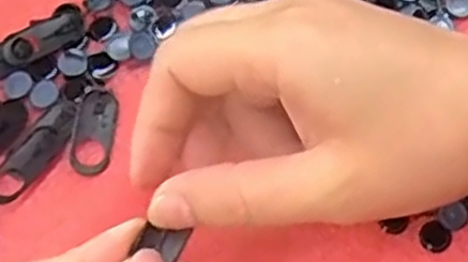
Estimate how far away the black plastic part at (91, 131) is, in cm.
28.8
